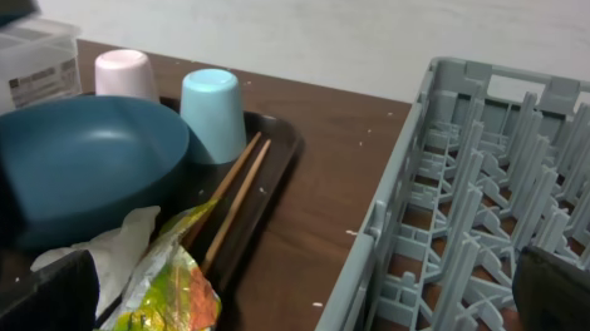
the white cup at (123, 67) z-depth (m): 0.439
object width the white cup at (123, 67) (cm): 6.0
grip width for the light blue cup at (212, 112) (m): 0.060
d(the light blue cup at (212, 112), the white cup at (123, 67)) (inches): 4.8
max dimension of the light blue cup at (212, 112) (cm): 10.0
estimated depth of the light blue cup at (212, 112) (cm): 40.7
